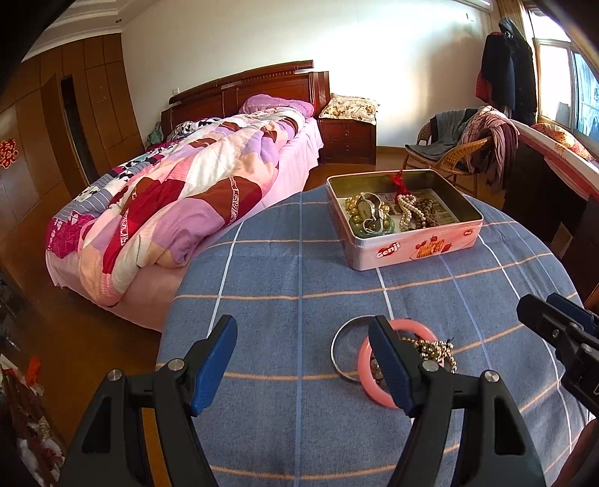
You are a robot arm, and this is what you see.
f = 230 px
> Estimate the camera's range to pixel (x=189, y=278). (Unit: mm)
267
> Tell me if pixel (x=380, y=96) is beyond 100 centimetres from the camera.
yes
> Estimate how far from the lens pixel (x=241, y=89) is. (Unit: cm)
184.2
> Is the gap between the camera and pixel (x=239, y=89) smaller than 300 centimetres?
yes
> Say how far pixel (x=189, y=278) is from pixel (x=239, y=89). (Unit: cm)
241.7
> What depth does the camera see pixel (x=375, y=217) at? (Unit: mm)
286
